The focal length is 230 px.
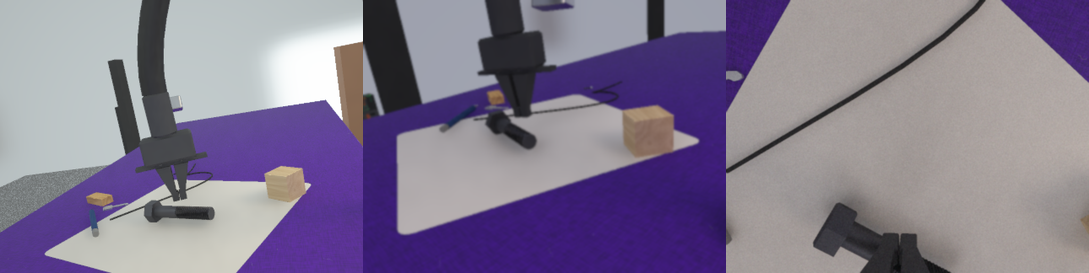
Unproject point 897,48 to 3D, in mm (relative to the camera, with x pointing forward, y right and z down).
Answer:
(150, -7, -58)

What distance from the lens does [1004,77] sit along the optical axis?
15.4 centimetres

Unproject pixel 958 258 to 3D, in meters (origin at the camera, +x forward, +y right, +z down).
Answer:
(0.192, 0.043, 0.103)

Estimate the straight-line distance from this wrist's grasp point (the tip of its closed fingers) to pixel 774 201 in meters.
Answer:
0.105

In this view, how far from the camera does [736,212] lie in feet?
0.598

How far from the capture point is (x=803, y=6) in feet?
0.474

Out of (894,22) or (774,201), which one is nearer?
(894,22)

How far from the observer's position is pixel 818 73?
6.09 inches

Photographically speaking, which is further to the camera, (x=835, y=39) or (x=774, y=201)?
(x=774, y=201)

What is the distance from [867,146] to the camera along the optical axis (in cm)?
16.8

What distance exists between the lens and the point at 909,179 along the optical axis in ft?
0.570

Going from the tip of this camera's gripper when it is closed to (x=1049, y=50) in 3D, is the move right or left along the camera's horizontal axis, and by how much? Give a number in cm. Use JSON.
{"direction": "right", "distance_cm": 9.9}

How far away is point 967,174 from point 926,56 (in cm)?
9.1

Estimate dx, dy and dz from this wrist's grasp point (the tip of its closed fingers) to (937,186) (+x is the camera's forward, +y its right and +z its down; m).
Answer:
(0.020, 0.028, -0.032)

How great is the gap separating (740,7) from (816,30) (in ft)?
0.162

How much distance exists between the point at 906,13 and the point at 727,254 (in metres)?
0.239

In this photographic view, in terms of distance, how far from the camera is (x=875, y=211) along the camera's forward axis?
0.181 m

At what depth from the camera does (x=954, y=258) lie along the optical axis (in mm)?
192

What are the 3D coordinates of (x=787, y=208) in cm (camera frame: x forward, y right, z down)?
(18.1, -9.5, 5.7)

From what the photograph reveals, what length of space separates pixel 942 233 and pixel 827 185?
10.0cm

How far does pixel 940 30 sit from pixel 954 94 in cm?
4.2

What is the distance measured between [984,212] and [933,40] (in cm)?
13.5

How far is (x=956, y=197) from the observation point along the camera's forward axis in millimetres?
177
